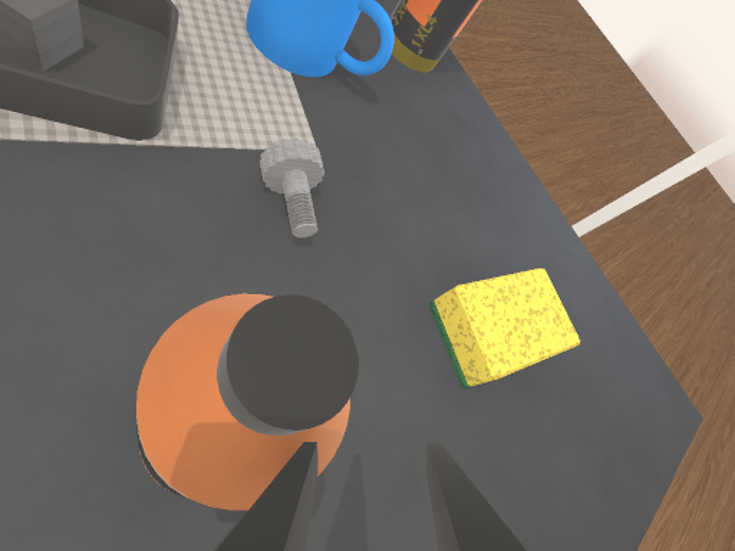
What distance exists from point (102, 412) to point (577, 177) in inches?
103.54

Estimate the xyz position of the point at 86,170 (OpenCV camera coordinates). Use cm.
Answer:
(-15.0, -5.6, 21.6)

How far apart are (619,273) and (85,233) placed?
241.2cm

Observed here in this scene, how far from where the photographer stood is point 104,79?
238 mm

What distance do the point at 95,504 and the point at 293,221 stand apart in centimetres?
15.9

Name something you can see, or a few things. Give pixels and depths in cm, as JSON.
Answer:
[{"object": "sponge", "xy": [501, 325], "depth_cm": 26.2}, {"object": "bottle", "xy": [260, 385], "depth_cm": 8.3}, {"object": "block", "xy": [40, 30], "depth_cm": 20.7}, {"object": "tray", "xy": [102, 65], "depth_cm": 24.1}, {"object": "mug", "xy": [316, 35], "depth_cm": 29.2}, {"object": "bolt", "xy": [293, 175], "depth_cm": 24.4}]

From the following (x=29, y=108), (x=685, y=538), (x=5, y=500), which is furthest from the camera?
(x=685, y=538)

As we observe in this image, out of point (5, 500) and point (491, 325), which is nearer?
point (5, 500)

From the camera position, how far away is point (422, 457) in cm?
23.5

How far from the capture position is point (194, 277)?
21.8 cm

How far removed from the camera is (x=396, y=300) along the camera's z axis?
27.4cm

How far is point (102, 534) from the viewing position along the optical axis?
0.160 meters

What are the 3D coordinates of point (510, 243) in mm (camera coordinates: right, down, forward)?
(126, -29, 357)

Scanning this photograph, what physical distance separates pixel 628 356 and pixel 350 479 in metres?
0.293

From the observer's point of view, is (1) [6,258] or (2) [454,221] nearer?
(1) [6,258]

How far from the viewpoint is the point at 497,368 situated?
24.5cm

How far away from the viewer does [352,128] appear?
0.325 m

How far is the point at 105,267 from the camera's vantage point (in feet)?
0.657
